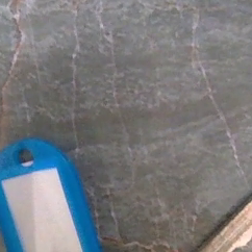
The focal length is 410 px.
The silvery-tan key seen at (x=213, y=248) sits 0.097 m from the camera.
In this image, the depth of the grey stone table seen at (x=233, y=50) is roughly 0.094 m.
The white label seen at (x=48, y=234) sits 0.089 m from the camera.
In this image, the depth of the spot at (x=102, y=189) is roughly 0.094 m.
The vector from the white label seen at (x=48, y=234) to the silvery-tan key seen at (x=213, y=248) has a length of 0.040 m.
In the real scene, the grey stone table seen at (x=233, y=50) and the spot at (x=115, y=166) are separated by 0.037 m, point to point.
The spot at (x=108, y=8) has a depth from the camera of 0.091 m.
